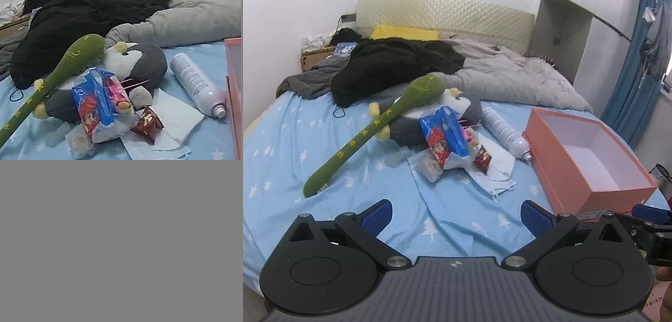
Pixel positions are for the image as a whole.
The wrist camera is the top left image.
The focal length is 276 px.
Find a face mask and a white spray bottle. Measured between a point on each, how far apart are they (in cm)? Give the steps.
Face mask: at (160, 152), depth ≈ 45.8 cm
White spray bottle: at (197, 84), depth ≈ 53.3 cm
Gap across the image ≈ 14.4 cm
Depth gap = 53.3 - 45.8 = 7.5 cm
Distance = √(gap across the image² + depth gap²) = √(14.4² + 7.5²) = 16.2 cm
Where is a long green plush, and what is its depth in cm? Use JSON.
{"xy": [53, 79], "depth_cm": 56.3}
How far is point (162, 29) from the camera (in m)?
0.77
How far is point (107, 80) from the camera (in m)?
0.51
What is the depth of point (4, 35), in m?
1.84
